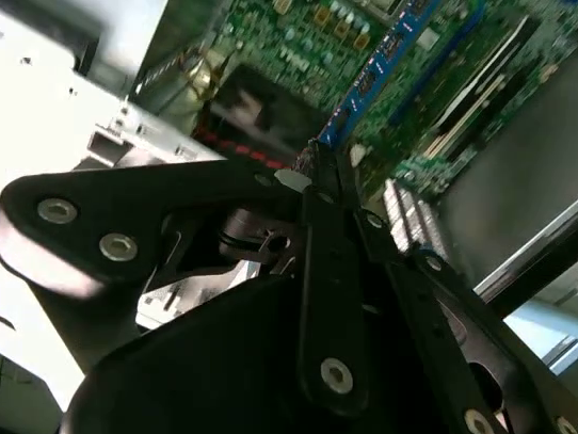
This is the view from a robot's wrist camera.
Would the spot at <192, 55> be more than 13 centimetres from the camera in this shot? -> yep
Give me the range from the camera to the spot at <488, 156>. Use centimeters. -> 35.6
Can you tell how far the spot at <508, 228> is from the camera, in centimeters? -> 28.1
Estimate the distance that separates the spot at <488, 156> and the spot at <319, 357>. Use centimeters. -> 33.9
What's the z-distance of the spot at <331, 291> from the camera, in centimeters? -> 8.5
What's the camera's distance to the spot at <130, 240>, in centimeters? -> 7.7
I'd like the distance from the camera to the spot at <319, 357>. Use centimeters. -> 7.0
